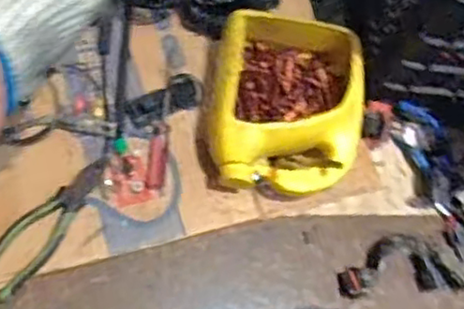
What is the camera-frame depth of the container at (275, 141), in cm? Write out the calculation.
Edges: (282, 16), (282, 195)
True span parallel to the image plane ≈ 22.4 cm
Span in the image = 195 - 16 = 179 px
Focal length ≈ 650 px
Depth = focal length · true span / span in the image = 650 · 22.4 / 179 = 81.3 cm
